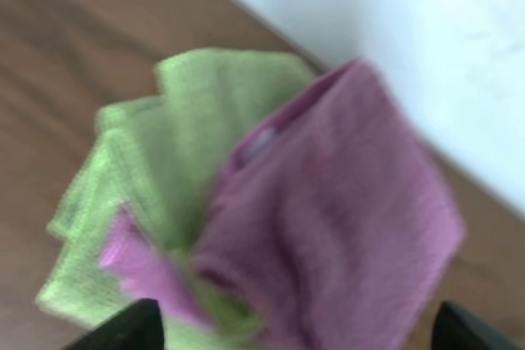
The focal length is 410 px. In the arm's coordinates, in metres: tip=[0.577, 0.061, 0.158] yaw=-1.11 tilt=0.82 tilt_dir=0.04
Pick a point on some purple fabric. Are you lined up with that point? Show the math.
Purple fabric: pixel (142, 265)
Where the gripper would land if lowered vertically: (196, 305)
Gap right in the picture ≈ -0.027 m
Gap up in the picture ≈ 0.018 m
Picture right, in the arm's axes = (cos(yaw), sin(yaw)) = (cos(-1.11), sin(-1.11)) = (0.445, -0.896)
Picture up, in the arm's axes = (-sin(yaw), cos(yaw)) = (0.896, 0.445)
Move = gap right × picture right + gap up × picture up = -0.027 × (0.445, -0.896) + 0.018 × (0.896, 0.445) = (0.004, 0.032) m
Goal = tip + move = (0.577, 0.061) + (0.004, 0.032) = (0.581, 0.093) m
Distance to move = √(0.004² + 0.032²) = 0.032 m
Lined up (within 0.02 m)? 0.032 ≥ 0.02, so no
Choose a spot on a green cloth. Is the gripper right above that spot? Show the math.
Green cloth: pixel (213, 99)
Where the gripper would land if lowered vertically: (196, 305)
Gap right in the picture ≈ 0.001 m
Gap up in the picture ≈ 0.108 m
Picture right, in the arm's axes = (cos(yaw), sin(yaw)) = (cos(-1.11), sin(-1.11)) = (0.445, -0.896)
Picture up, in the arm's axes = (-sin(yaw), cos(yaw)) = (0.896, 0.445)
Move = gap right × picture right + gap up × picture up = 0.001 × (0.445, -0.896) + 0.108 × (0.896, 0.445) = (0.097, 0.047) m
Goal = tip + move = (0.577, 0.061) + (0.097, 0.047) = (0.674, 0.108) m
Distance to move = √(0.097² + 0.047²) = 0.108 m
Lined up (within 0.02 m)? 0.108 ≥ 0.02, so no
